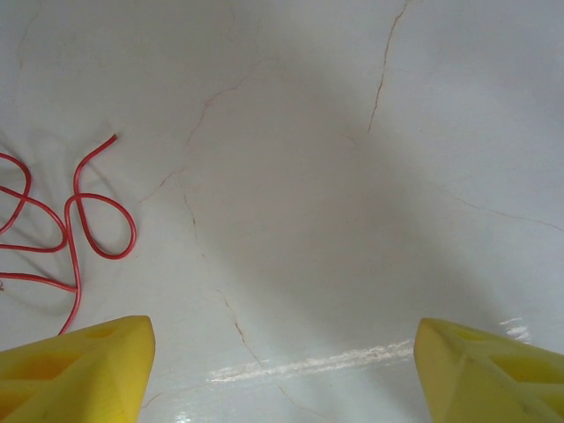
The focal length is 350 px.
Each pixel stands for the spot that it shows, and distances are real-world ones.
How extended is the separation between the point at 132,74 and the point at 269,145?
0.366 feet

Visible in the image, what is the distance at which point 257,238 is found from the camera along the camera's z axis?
0.700 feet

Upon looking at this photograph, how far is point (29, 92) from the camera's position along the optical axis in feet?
0.856

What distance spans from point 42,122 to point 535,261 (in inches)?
13.07

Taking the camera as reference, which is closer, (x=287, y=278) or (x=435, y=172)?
(x=435, y=172)

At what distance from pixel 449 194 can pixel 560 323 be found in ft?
0.270

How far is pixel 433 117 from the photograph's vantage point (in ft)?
0.603

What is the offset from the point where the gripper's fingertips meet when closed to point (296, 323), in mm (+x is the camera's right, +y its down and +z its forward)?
(8, 34, 114)

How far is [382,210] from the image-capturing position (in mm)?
192

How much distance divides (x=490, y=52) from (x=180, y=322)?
0.788 feet

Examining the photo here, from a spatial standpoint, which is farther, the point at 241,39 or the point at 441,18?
the point at 241,39

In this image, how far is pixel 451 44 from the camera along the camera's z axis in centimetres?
18.0

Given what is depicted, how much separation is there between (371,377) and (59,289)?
230 mm

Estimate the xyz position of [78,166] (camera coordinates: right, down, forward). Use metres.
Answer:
(-0.145, -0.033, 0.248)

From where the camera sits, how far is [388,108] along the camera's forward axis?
190mm

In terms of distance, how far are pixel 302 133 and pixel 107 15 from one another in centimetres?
16.6

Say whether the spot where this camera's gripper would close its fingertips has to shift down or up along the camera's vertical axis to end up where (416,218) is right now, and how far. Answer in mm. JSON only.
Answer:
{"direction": "up", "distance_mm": 30}

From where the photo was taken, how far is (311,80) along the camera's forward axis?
0.660 ft

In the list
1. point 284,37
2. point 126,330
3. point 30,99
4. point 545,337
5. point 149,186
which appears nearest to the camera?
point 126,330

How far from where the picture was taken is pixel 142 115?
0.234m

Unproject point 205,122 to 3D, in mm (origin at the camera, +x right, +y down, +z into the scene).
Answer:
(-48, -57, 221)

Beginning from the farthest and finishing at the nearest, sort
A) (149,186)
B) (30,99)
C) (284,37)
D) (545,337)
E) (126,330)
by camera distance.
(30,99) → (149,186) → (284,37) → (545,337) → (126,330)

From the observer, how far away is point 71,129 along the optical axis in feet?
0.822

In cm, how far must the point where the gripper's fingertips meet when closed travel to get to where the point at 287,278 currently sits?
11.5

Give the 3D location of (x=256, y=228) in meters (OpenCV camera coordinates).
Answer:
(-0.015, 0.011, 0.213)

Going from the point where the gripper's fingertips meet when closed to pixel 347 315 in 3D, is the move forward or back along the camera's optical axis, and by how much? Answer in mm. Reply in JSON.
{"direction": "forward", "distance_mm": 106}

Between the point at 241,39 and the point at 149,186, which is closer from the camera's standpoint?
the point at 241,39
